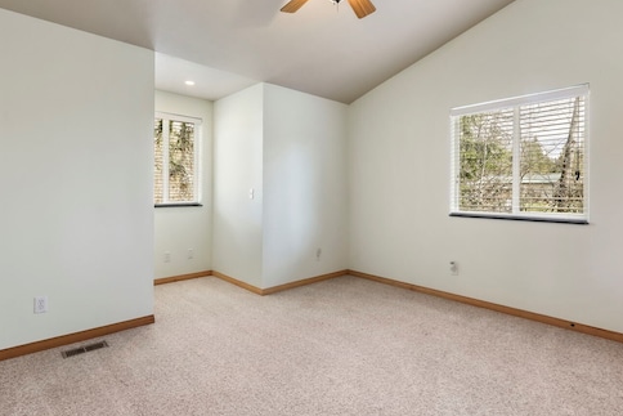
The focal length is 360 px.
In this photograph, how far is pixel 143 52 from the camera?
3.09 metres

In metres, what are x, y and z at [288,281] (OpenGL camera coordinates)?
(-0.28, -0.88, -4.43)

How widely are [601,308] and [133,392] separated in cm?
363

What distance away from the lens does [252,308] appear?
372cm

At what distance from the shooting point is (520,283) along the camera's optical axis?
356cm

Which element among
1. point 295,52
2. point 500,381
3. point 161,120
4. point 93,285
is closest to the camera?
point 500,381

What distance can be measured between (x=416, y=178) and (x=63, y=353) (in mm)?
3755

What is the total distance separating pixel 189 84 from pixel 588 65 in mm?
3958

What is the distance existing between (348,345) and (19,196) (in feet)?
8.80

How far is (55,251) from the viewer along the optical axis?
273cm

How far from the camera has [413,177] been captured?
4322 mm

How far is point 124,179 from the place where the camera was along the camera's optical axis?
306cm

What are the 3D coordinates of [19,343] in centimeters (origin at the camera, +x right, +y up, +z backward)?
(-211, -97, -259)

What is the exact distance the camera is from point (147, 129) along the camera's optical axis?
125 inches

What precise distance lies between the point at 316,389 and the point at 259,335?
3.04 feet

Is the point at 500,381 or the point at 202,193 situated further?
the point at 202,193

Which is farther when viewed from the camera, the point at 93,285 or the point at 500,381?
the point at 93,285

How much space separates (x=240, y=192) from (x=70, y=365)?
249cm

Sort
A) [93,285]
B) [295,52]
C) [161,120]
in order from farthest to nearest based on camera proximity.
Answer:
1. [161,120]
2. [295,52]
3. [93,285]

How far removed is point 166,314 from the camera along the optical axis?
3.49 meters

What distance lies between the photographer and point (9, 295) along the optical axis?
8.31 feet

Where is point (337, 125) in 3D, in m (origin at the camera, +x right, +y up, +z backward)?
(0.35, 1.15, -4.94)

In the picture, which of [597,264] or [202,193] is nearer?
[597,264]
